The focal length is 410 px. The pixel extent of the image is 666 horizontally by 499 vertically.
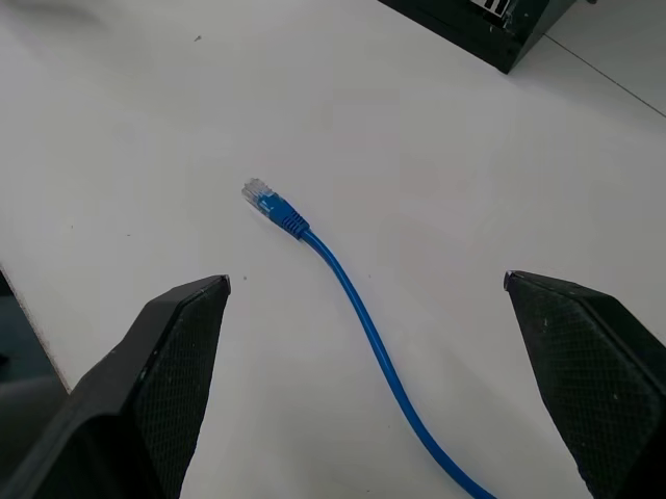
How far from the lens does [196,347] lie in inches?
3.10

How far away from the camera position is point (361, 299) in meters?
0.185

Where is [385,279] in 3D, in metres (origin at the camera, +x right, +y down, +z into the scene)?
(0.027, 0.014, 0.192)

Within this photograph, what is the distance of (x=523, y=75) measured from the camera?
294 millimetres

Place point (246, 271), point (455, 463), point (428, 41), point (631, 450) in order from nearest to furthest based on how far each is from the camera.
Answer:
point (631, 450), point (455, 463), point (246, 271), point (428, 41)

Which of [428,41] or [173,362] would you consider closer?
[173,362]

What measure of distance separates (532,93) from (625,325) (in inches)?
10.53

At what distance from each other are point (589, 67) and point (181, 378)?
0.363m

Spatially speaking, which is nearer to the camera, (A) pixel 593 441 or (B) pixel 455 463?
(A) pixel 593 441

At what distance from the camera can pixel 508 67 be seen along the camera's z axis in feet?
0.955

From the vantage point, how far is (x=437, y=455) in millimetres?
149

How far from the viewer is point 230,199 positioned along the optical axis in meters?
0.209

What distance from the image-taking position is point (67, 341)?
165mm

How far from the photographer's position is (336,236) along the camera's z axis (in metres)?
0.203

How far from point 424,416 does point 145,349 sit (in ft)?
0.409

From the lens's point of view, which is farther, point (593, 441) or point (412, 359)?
point (412, 359)

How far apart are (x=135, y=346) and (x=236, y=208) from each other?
0.146 meters

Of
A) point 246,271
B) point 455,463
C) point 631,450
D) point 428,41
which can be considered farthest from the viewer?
point 428,41

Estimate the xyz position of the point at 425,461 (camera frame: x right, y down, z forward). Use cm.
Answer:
(3.6, 7.8, 15.0)

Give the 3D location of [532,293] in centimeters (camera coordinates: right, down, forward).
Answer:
(4.5, 1.0, 9.0)

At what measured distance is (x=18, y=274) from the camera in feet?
0.583

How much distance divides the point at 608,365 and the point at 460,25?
0.295 meters

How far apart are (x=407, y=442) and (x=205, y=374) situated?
100mm
